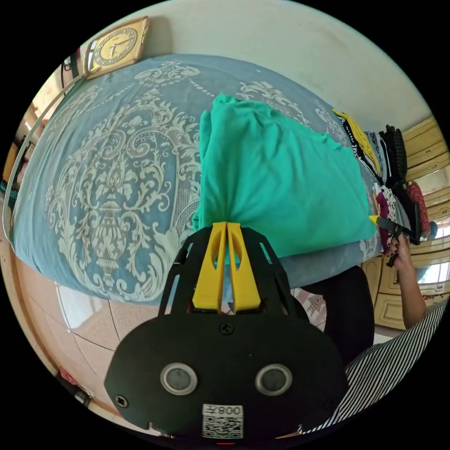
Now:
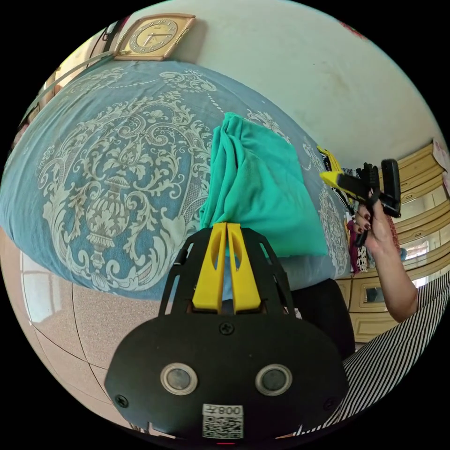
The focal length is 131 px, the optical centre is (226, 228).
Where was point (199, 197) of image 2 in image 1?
[190, 202]
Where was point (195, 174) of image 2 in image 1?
[183, 177]
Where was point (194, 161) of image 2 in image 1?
[180, 162]
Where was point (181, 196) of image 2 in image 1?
[170, 206]
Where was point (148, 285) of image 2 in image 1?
[153, 297]
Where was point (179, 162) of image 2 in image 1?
[164, 168]
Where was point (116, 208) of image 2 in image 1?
[113, 233]
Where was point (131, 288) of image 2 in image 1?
[140, 300]
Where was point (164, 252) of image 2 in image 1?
[161, 267]
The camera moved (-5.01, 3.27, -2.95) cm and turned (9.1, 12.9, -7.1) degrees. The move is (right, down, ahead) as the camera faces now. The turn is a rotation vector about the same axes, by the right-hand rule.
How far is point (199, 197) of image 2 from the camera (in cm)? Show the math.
Match in image 1: (190, 202)
Lens distortion: small
Corrected for the turn = (190, 202) rotated by (-9.1, -12.9, 7.1) degrees = (159, 215)
Parallax in x = 159 - 199 = -40 px
Pixels from centre = 159 - 226 = -67 px
Depth = (focal length * move right - pixels from centre * move ahead) / parallax = (131 * (-5.01) - (-67) * (-2.95)) / (-40) = (-656.31 - 197.65) / (-40) = -853.96 / (-40) = 21.3 cm
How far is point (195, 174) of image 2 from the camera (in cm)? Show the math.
Match in image 1: (183, 177)
Lens distortion: small
Corrected for the turn = (183, 177) rotated by (-9.1, -12.9, 7.1) degrees = (157, 189)
Parallax in x = 157 - 195 = -38 px
Pixels from centre = 157 - 226 = -69 px
Depth = (focal length * move right - pixels from centre * move ahead) / parallax = (131 * (-5.01) - (-69) * (-2.95)) / (-38) = (-656.31 - 203.55) / (-38) = -859.86 / (-38) = 22.6 cm
